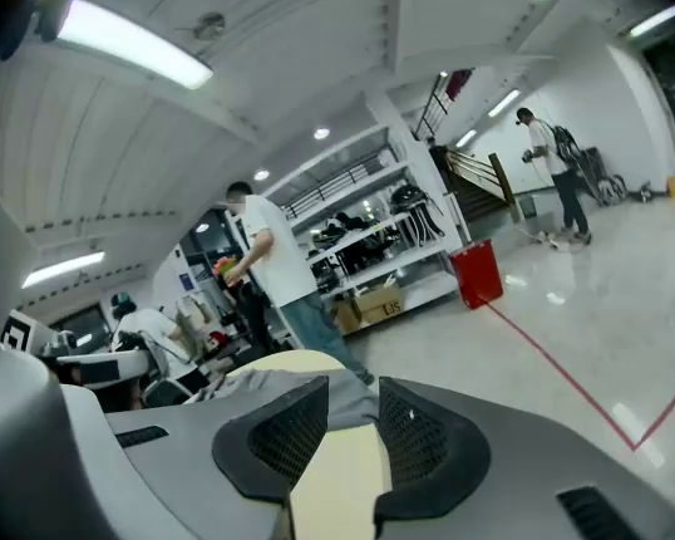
1.7 m — is the spot at pixel [271, 148] closer than that to the camera?
(1) No (2) Yes
(1) No
Tell me if the spot at pixel [261, 243] is farther away than the spot at pixel [510, 294].
(1) No (2) Yes
(1) No
At what distance from the camera does the spot at pixel [276, 229] appear?
(1) 2.11 m (2) 1.17 m (3) 3.82 m
(2) 1.17 m
Between the spot at pixel [373, 384] and the spot at pixel [176, 232], what's closest to the camera?
(1) the spot at pixel [176, 232] (2) the spot at pixel [373, 384]
(2) the spot at pixel [373, 384]
